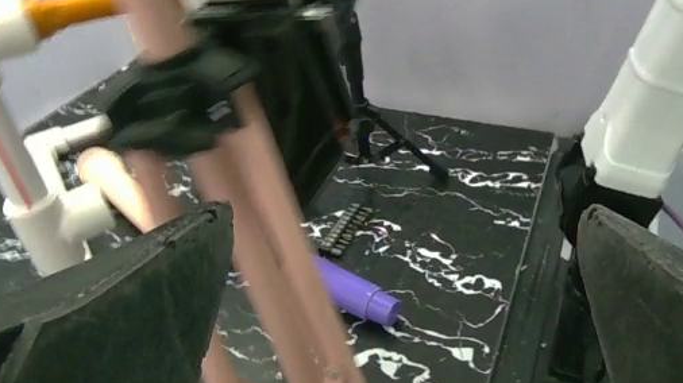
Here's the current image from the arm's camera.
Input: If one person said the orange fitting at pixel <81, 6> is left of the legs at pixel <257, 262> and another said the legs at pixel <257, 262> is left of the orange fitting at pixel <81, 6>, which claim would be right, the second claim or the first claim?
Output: The first claim.
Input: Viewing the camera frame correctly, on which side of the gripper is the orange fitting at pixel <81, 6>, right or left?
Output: Left.
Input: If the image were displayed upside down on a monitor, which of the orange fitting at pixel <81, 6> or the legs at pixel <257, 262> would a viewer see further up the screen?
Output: The legs.
